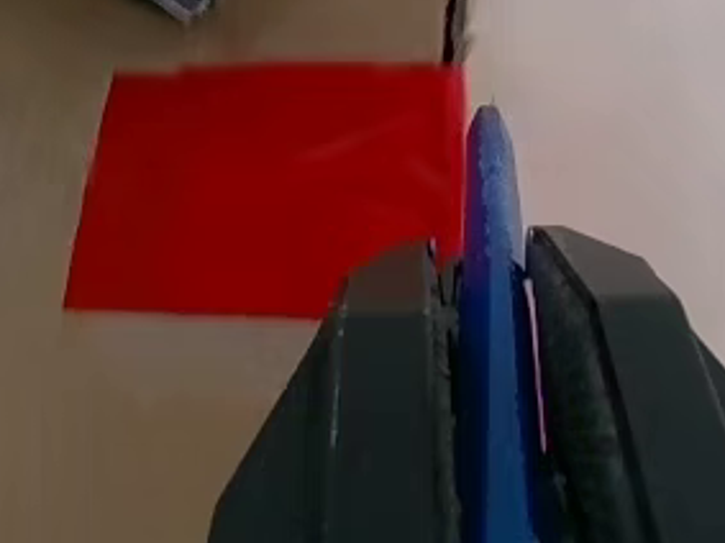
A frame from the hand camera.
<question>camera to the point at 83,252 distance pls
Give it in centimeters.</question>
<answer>around 15.6 centimeters</answer>
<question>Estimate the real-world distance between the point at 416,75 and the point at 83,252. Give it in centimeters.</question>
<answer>around 5.8 centimeters</answer>
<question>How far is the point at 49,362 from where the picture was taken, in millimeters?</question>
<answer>around 151 millimeters</answer>
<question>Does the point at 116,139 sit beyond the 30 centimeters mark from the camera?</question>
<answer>no</answer>
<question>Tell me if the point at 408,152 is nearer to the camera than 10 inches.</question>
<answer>yes</answer>
